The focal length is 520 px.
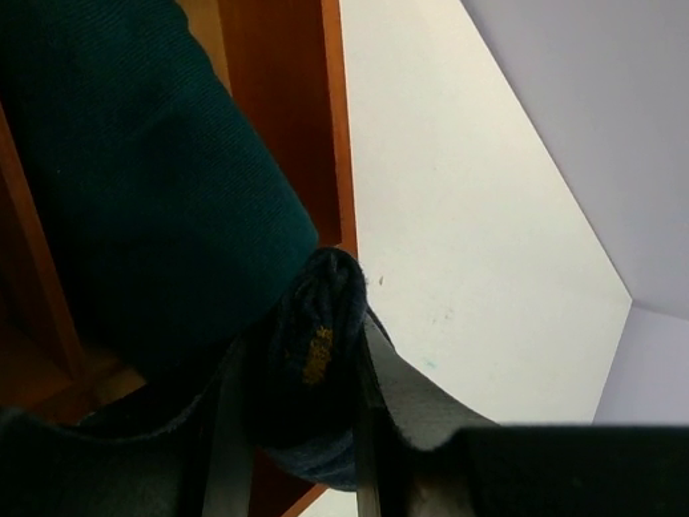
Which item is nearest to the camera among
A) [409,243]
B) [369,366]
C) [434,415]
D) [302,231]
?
[434,415]

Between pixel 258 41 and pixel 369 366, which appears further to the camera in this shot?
pixel 258 41

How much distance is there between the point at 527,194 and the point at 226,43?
26.6 cm

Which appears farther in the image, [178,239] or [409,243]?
[409,243]

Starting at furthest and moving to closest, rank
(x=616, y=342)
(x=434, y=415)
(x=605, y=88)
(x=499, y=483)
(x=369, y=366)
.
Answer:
(x=616, y=342) > (x=605, y=88) > (x=369, y=366) > (x=434, y=415) > (x=499, y=483)

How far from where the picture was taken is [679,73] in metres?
0.253

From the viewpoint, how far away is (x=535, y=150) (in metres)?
0.357

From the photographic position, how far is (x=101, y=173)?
9.5cm

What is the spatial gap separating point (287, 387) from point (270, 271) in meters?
0.028

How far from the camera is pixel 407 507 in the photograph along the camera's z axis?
52 millimetres

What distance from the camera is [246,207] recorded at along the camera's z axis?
11.1 centimetres

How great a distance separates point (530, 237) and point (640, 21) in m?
0.180

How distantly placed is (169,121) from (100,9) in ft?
0.072

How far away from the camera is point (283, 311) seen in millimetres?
122

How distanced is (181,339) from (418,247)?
0.181 metres

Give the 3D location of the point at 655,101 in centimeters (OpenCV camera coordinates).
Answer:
(16.6, -8.4, 28.2)

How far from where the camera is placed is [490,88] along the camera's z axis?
11.45 inches

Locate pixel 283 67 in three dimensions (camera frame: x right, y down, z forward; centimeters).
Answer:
(-1.7, -5.3, 14.3)

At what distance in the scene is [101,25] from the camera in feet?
0.287

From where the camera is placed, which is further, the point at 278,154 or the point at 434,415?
the point at 278,154

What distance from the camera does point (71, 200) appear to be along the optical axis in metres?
0.095

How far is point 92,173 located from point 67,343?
0.110ft

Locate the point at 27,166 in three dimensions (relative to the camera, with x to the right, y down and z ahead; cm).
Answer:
(-5.7, -1.6, 9.1)
